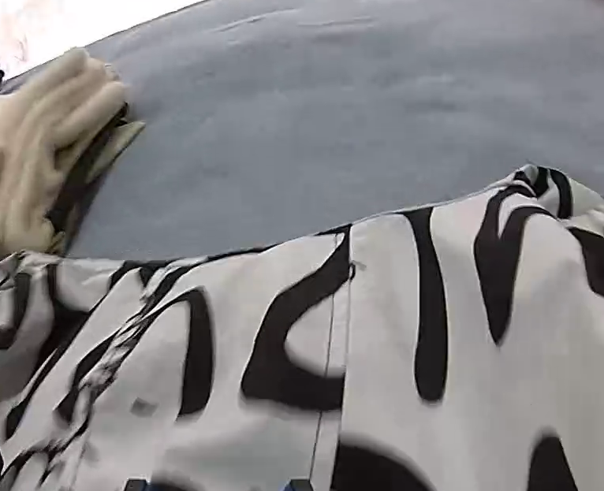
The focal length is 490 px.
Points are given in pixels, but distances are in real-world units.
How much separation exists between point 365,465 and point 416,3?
662 mm

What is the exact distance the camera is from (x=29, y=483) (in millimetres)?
125

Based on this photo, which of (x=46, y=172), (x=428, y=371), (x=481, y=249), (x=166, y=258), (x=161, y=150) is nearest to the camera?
(x=428, y=371)

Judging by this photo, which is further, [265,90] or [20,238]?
[265,90]

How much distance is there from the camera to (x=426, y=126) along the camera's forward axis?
1.128 ft

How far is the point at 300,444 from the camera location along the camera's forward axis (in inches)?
5.02

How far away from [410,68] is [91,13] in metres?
1.004

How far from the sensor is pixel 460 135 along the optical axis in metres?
0.325

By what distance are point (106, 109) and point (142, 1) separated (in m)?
0.853

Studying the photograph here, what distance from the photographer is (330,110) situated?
0.396 meters

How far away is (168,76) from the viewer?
1.944ft

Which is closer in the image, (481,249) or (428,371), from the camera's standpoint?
(428,371)

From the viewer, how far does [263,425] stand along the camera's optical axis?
133mm

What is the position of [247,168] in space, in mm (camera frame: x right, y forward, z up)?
(-38, 352, 57)

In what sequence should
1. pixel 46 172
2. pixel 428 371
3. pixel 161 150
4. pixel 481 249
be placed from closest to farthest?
pixel 428 371, pixel 481 249, pixel 46 172, pixel 161 150

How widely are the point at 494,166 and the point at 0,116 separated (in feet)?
1.226

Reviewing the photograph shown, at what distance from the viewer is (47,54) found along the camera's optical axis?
1131 mm

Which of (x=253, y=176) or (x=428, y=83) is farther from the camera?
(x=428, y=83)

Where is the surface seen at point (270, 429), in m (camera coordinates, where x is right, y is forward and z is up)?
(-0.009, 0.132, -0.053)

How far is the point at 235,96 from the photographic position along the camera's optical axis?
0.473 m

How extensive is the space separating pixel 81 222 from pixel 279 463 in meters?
0.303

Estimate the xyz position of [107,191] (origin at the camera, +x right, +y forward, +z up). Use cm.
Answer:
(-16.1, 38.9, 5.2)

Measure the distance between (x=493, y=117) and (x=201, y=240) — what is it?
0.771ft
